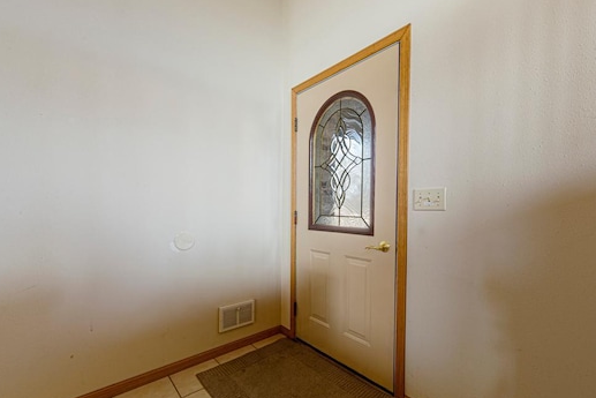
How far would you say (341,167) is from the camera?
184 centimetres

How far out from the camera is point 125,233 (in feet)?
5.39

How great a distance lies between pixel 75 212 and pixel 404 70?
6.22 ft

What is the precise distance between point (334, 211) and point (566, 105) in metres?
1.24

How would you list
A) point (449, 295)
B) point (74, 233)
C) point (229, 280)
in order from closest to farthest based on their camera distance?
point (449, 295), point (74, 233), point (229, 280)

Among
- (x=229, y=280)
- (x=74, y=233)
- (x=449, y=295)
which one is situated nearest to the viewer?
(x=449, y=295)

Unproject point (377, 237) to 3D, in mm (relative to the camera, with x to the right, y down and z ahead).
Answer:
(475, 230, 1594)

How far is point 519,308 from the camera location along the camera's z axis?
3.49 feet

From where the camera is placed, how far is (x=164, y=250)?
1771 millimetres

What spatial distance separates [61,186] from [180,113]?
761 mm

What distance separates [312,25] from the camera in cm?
210

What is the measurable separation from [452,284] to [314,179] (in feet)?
3.73

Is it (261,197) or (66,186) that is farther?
(261,197)

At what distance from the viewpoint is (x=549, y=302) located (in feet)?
3.25

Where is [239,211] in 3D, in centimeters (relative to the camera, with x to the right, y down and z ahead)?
(-43, 10, 210)

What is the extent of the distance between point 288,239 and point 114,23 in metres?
1.74

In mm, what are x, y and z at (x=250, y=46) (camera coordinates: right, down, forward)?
(-347, -1140, 2188)

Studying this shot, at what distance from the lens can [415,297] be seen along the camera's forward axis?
140 centimetres

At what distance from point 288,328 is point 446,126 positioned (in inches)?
73.3

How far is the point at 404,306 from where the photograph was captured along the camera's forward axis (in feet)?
4.74

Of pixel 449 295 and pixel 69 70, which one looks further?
pixel 69 70

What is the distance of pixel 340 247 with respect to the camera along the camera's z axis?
1.83m

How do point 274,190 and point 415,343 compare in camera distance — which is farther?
point 274,190
